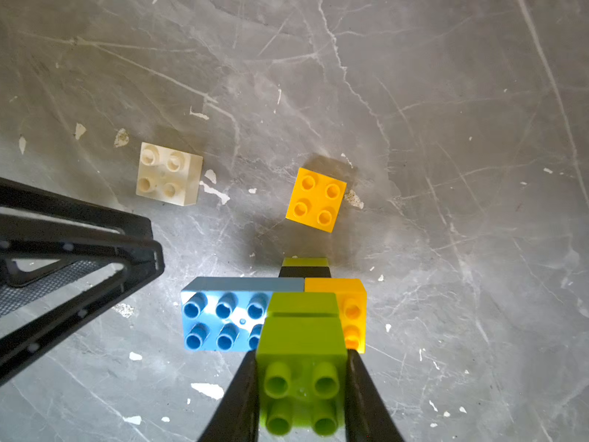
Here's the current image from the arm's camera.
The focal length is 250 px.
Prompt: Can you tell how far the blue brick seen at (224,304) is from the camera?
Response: About 13 cm

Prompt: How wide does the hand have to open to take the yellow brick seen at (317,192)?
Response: About 3 cm

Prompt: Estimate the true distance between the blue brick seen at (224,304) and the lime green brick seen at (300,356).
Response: About 6 cm

